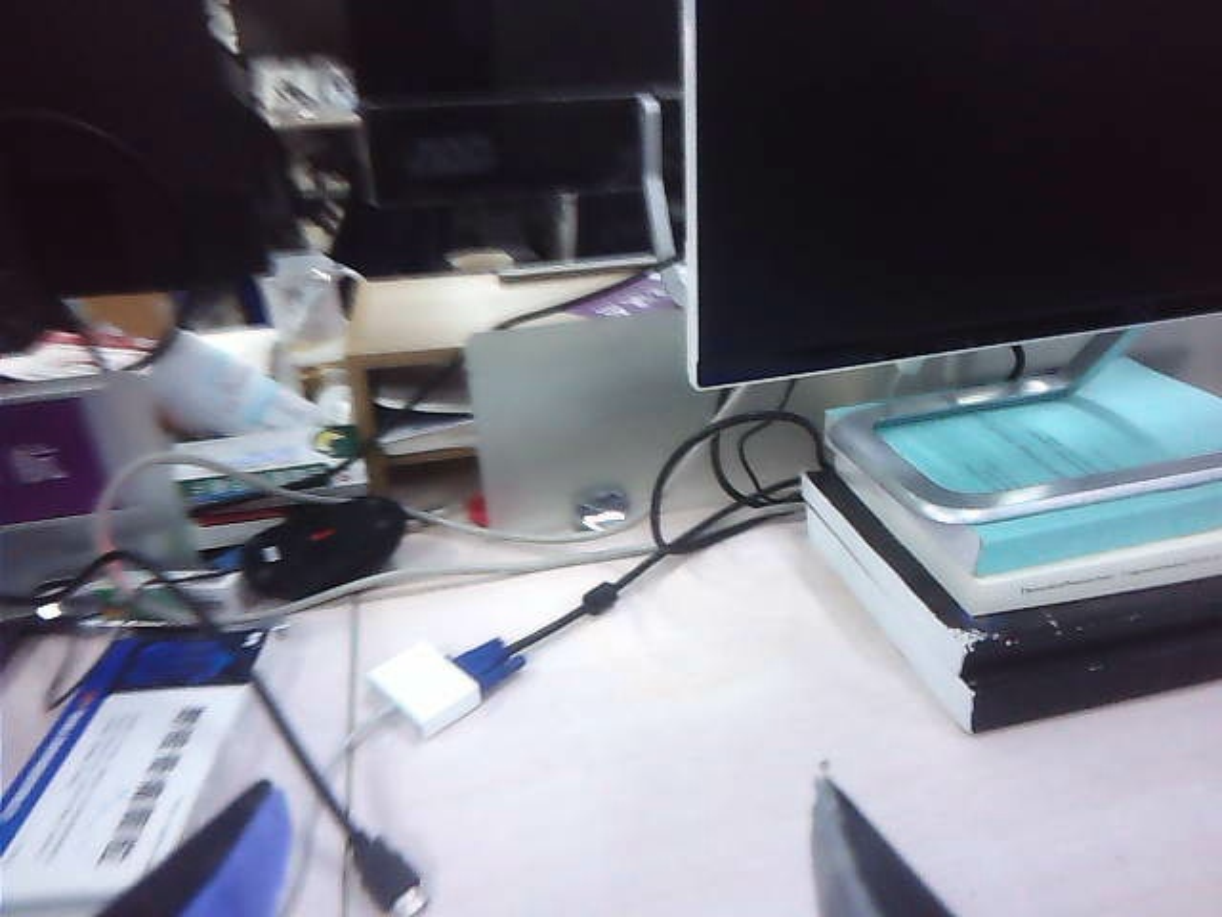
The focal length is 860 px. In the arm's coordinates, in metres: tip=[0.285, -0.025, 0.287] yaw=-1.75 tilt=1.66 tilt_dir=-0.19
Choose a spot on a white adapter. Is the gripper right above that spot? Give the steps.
White adapter: at (424, 690)
Where the gripper would land: below the picture
Error right in the picture ≈ -0.126 m
Error up in the picture ≈ 0.324 m
Picture right, in the arm's axes = (cos(yaw), sin(yaw)) = (cos(-1.75), sin(-1.75)) = (-0.178, -0.984)
Picture up, in the arm's axes = (-sin(yaw), cos(yaw)) = (0.984, -0.178)
Move = error right × picture right + error up × picture up = -0.126 × (-0.178, -0.984) + 0.324 × (0.984, -0.178) = (0.341, 0.066) m
Target = tip + move = (0.285, -0.025) + (0.341, 0.066) = (0.626, 0.041) m
Distance to move = √(0.341² + 0.066²) = 0.347 m
Lined up (within 0.02 m)? 0.347 ≥ 0.02, so no
